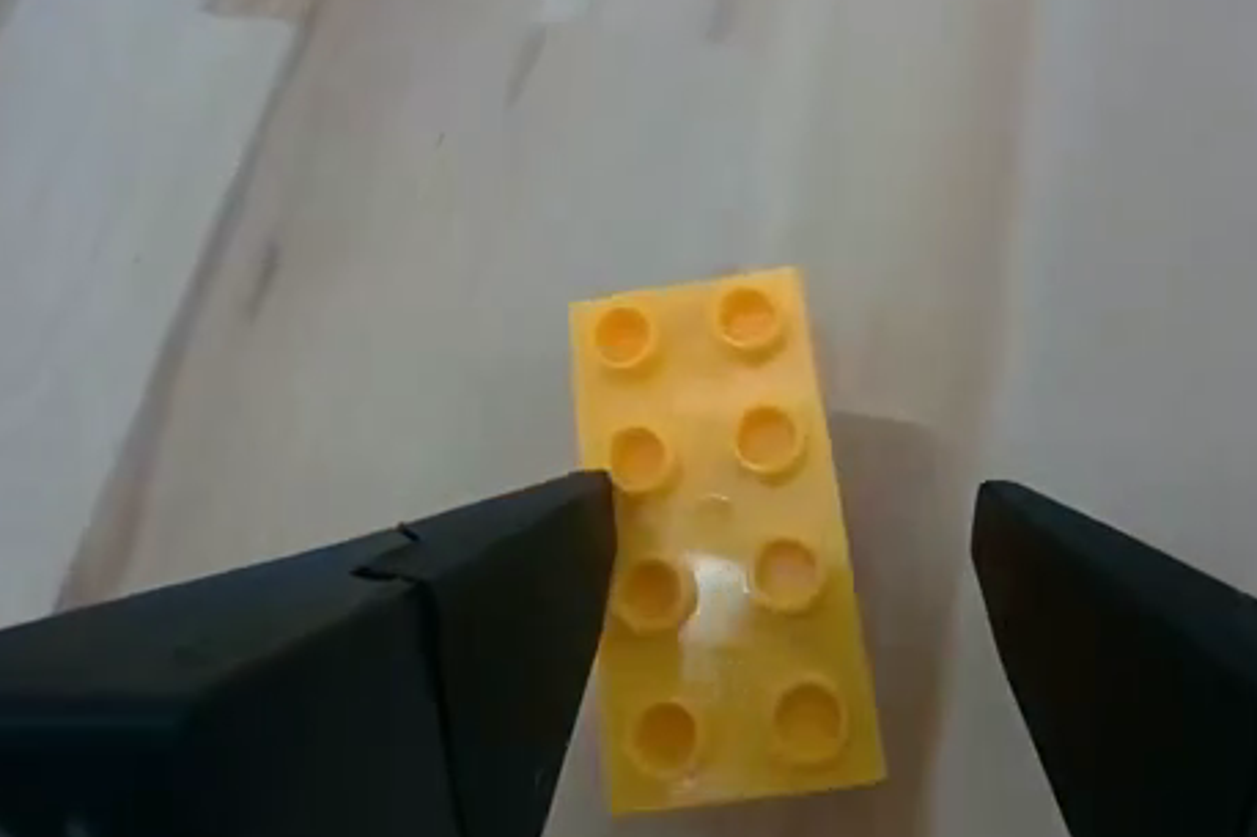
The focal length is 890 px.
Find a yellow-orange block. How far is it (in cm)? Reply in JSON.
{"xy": [725, 528], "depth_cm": 10.6}
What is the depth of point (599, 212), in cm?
14.3
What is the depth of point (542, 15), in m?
0.16
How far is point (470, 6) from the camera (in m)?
0.16
